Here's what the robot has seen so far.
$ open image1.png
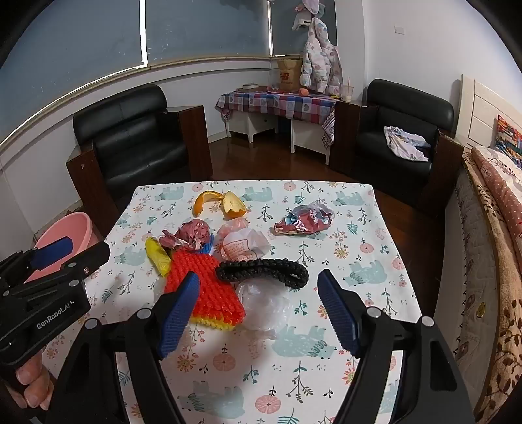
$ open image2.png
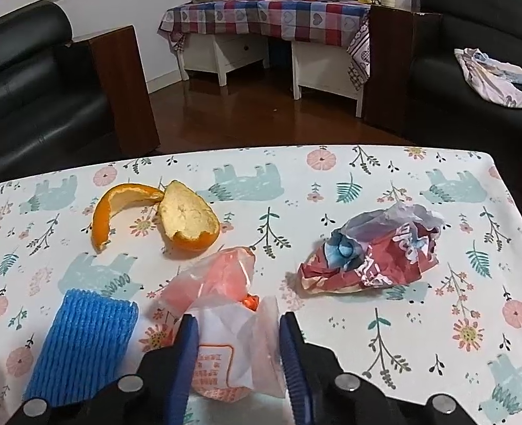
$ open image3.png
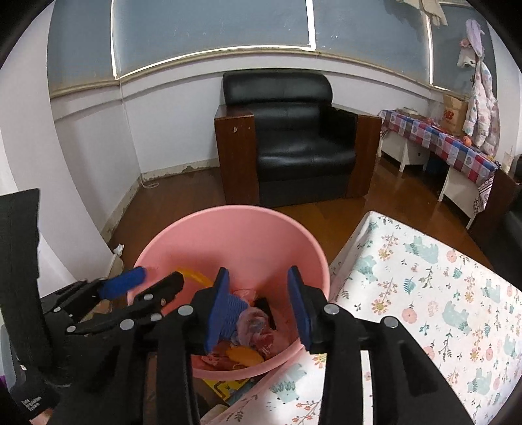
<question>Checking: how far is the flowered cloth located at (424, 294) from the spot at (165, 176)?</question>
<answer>About 185.4 cm</answer>
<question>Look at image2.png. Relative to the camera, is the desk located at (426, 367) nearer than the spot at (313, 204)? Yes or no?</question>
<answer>Yes</answer>
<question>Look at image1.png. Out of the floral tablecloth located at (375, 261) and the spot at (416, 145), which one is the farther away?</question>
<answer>The spot at (416, 145)</answer>
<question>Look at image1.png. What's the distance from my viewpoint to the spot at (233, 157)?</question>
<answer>About 170.1 cm</answer>
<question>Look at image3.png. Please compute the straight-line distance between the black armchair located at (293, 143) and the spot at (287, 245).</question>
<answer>About 90.7 cm</answer>
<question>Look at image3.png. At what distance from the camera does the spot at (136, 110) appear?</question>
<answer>About 122.2 cm</answer>
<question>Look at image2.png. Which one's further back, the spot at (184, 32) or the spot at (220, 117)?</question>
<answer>The spot at (184, 32)</answer>
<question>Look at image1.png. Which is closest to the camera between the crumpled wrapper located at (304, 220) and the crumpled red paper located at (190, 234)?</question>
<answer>The crumpled red paper</answer>
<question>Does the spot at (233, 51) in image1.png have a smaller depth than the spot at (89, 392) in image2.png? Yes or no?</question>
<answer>No</answer>
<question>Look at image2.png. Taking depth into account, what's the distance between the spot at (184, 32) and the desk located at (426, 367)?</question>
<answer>About 206.7 cm</answer>
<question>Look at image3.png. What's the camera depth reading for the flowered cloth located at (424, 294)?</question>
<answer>About 18.3 cm</answer>
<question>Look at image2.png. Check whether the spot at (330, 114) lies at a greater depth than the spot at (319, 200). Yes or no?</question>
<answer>Yes</answer>
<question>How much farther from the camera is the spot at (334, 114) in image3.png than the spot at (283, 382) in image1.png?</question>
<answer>91.2 cm</answer>
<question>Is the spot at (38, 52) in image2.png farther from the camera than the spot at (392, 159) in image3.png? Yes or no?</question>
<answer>No</answer>
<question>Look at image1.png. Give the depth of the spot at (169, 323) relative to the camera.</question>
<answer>About 7.0 cm</answer>
